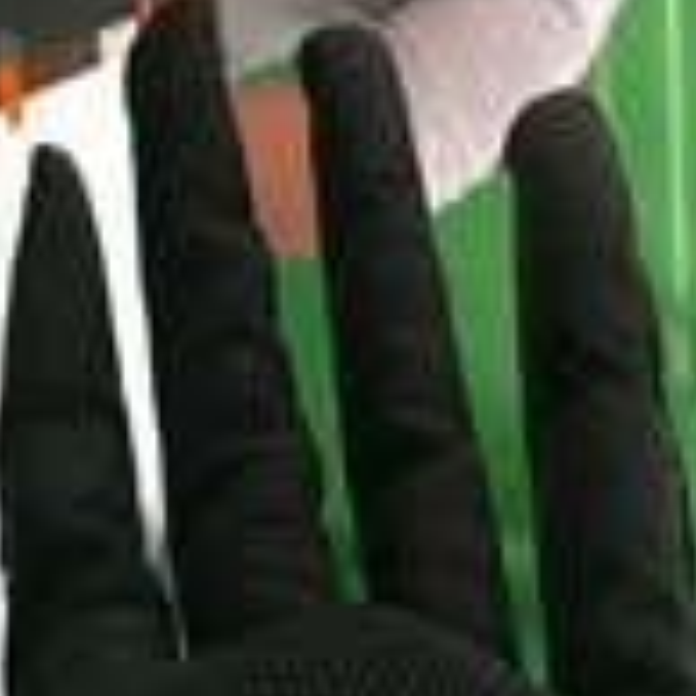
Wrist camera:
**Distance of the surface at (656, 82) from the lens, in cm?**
134.9 cm.

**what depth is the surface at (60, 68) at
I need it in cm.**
28.5 cm.

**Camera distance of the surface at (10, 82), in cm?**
25.3 cm.

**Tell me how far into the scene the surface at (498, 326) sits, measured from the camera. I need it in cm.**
138.8 cm.

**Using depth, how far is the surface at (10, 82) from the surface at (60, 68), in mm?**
33 mm.

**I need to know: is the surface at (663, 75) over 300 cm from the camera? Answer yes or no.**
No.

